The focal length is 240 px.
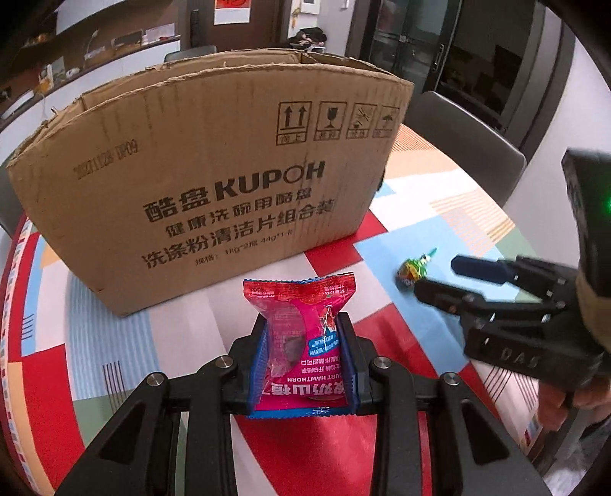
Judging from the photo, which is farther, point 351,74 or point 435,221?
point 435,221

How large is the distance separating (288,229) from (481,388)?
8.76 inches

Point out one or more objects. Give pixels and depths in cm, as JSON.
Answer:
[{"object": "pink snack packet", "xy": [301, 343], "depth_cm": 9.6}]

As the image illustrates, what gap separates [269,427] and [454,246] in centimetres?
26.5

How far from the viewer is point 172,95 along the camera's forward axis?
0.061 metres

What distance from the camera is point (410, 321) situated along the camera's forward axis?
17.9 centimetres

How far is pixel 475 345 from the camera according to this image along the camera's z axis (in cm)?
8.3

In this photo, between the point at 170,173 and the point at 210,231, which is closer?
the point at 170,173

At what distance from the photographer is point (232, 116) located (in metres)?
0.082

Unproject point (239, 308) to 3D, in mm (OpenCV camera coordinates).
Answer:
(-48, 37, 170)

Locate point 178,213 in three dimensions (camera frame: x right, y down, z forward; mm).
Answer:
(-64, -24, 107)

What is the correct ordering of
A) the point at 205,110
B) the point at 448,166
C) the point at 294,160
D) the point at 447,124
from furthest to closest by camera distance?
the point at 447,124 → the point at 448,166 → the point at 294,160 → the point at 205,110

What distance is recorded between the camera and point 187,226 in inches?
4.60

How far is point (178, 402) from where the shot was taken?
61 millimetres

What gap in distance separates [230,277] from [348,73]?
0.525ft

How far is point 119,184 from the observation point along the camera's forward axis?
0.076 m

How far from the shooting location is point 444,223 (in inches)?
10.26

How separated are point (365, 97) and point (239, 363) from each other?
0.138 m
